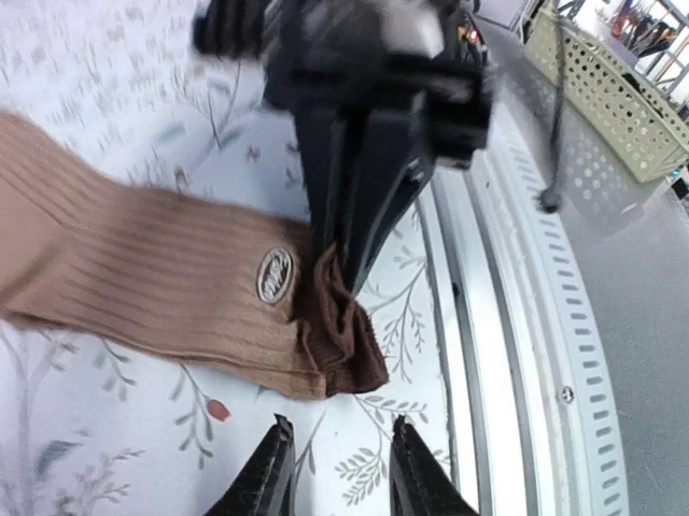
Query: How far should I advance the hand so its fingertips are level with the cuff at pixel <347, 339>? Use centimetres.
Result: 4.9 centimetres.
